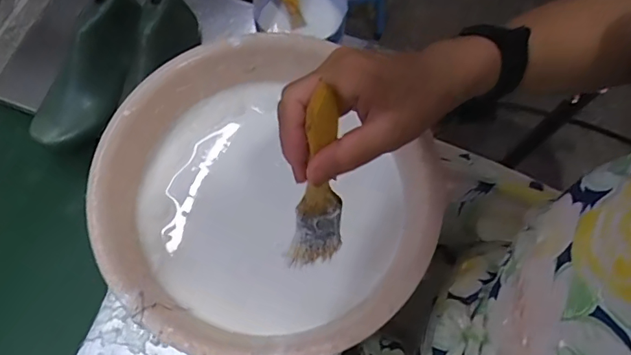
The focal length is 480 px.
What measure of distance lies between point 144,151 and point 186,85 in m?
0.077

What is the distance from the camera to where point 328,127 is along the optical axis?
0.973ft

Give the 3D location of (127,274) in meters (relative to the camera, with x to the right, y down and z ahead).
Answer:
(-0.160, 0.082, 0.409)

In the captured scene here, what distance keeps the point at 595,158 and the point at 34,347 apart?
55.30 inches

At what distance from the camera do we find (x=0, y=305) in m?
0.526

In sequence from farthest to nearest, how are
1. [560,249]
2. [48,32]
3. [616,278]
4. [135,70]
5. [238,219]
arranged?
[48,32]
[135,70]
[238,219]
[560,249]
[616,278]

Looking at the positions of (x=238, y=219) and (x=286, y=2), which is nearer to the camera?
(x=238, y=219)

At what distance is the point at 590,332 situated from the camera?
0.254 metres

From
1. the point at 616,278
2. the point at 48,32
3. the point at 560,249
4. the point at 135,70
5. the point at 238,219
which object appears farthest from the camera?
the point at 48,32

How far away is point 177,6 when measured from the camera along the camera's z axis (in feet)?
1.884

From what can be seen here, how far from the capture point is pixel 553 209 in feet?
1.093

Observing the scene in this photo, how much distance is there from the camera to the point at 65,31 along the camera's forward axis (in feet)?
1.968

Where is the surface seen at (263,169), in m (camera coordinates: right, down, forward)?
(-0.055, -0.008, 0.504)

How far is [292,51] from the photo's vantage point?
1.579 feet

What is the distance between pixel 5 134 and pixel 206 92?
0.289m

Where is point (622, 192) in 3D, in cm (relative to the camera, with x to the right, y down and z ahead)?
(17.8, 0.8, 27.8)

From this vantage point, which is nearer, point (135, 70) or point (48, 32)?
point (135, 70)

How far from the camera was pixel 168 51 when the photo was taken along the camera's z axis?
1.821ft

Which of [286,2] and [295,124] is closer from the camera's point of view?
[295,124]

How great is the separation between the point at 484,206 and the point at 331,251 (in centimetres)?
23.1

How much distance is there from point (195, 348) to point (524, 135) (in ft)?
3.136

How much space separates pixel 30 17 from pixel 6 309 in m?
0.371

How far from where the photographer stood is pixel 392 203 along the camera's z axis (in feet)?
1.555
